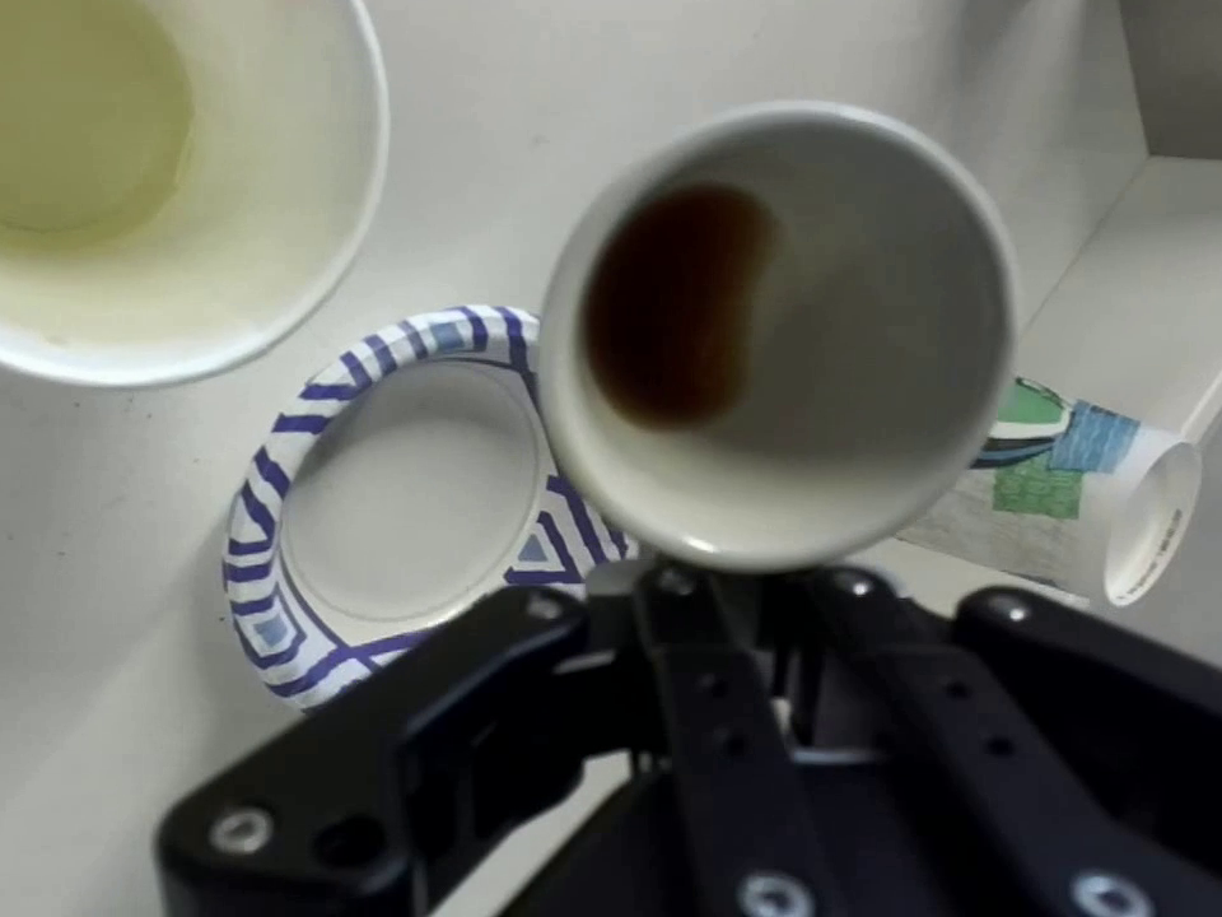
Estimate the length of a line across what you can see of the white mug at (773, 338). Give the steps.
Actual size ~ 6.4 cm
Edge pixels: (540, 338), (1013, 338)
Size in the image = 1013 - 540 = 473 px
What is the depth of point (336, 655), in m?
0.31
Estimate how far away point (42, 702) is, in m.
0.28
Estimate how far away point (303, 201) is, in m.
0.18
